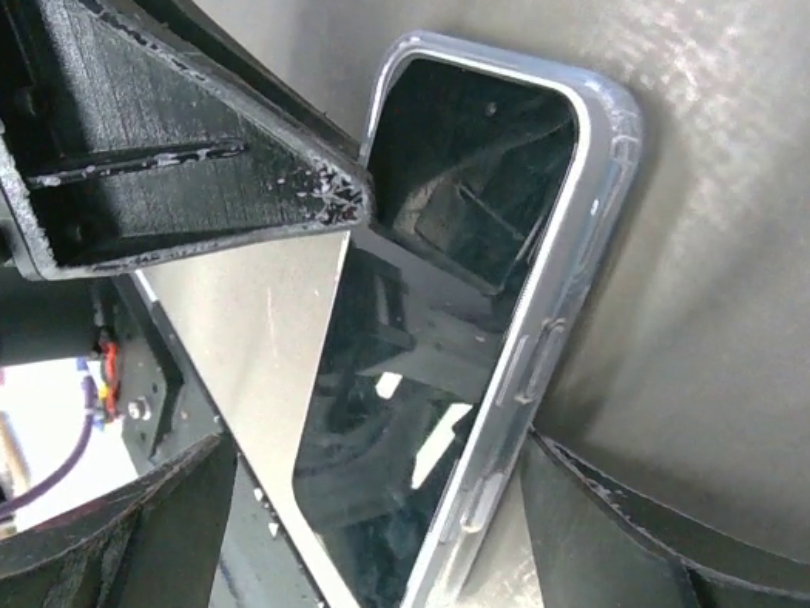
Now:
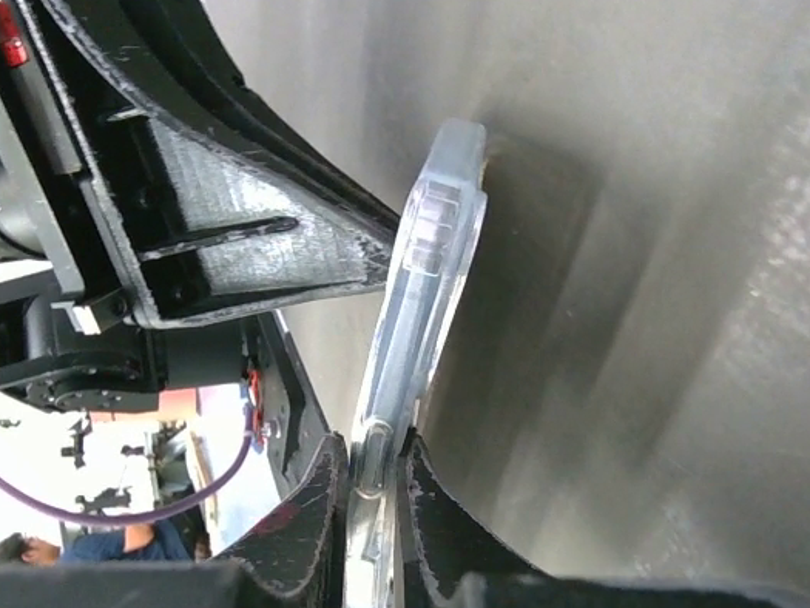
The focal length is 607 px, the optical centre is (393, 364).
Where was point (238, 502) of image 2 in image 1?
[67, 486]
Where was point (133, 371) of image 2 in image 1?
out of view
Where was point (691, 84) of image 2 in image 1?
[759, 104]
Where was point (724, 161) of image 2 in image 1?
[788, 184]
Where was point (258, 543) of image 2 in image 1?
on the gripper
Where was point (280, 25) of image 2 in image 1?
out of view
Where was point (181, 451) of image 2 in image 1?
out of view
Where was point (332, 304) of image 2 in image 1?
[234, 275]
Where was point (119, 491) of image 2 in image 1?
out of view
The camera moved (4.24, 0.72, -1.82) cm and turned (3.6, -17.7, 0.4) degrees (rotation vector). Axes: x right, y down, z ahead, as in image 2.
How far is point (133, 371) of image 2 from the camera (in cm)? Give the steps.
Same point in image 1: out of view, so can't triangulate
Depth by eye: about 35.5 cm
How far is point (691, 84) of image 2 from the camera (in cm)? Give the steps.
Same point in image 1: (759, 104)
Lens distortion: small
Corrected for the turn = (759, 104) rotated by (-3.6, 17.7, -0.4) degrees = (1065, 76)
Disparity in x = 1065 - 691 = 374 px
Pixels from centre = 1065 - 393 = 672 px
Depth = (focal length * move right - pixels from centre * move ahead) / disparity = (607 * 4.24 - 672 * (-1.82)) / 374 = (2573.68 - (-1223.04)) / 374 = 3796.72 / 374 = 10.2 cm
